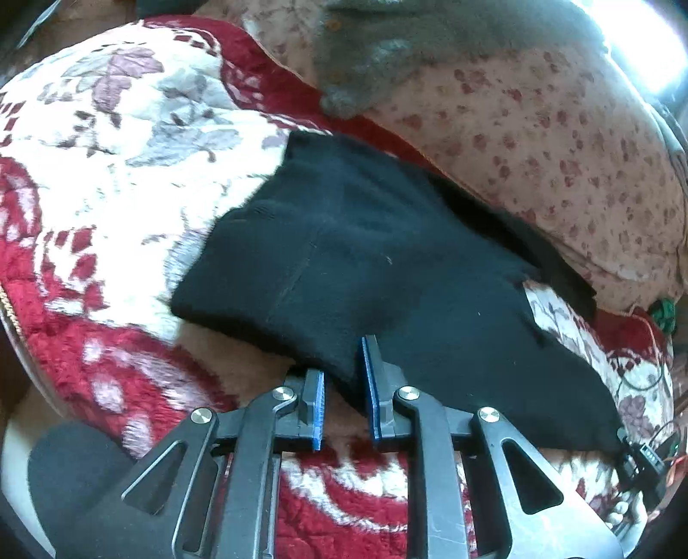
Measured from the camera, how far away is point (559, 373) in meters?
0.167

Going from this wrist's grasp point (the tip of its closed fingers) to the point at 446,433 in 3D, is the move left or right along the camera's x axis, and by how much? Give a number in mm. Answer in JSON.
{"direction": "right", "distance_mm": 29}

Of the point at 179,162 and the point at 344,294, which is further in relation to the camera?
the point at 179,162

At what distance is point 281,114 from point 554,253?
0.461 meters

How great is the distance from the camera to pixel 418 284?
0.526 feet

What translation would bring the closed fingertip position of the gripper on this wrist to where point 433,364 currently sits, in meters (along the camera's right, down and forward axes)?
(0.051, 0.010, 0.003)

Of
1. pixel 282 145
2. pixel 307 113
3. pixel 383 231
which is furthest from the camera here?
pixel 307 113

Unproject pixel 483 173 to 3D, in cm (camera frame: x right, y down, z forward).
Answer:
(24.1, -18.1, 37.1)

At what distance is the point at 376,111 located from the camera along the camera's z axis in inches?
14.44

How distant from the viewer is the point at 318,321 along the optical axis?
0.106 metres

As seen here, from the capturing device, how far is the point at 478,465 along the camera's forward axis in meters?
0.052

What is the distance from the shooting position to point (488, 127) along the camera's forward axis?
1.115ft

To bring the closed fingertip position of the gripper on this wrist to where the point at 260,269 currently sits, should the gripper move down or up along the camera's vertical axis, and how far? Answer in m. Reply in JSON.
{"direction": "up", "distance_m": 0.040}

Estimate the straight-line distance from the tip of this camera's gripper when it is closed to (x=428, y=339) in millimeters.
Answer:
52

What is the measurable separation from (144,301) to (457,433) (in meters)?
0.162

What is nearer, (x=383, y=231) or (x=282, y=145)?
(x=383, y=231)

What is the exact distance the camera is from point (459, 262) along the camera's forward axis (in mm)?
198

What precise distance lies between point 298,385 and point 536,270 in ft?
1.136

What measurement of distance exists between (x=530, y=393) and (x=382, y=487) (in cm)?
12.7

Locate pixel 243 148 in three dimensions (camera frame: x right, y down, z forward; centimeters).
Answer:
(-9.7, -13.4, 22.9)

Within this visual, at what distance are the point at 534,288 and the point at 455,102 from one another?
31.8cm

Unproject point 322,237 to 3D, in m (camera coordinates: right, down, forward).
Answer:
(-0.009, -0.023, 0.138)

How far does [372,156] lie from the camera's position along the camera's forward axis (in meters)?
0.251

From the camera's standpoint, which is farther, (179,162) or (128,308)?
(179,162)

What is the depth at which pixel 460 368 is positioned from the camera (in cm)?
13.9

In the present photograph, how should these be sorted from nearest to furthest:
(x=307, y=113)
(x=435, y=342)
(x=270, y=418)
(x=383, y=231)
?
(x=270, y=418) < (x=435, y=342) < (x=383, y=231) < (x=307, y=113)

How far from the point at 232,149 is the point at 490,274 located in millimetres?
271
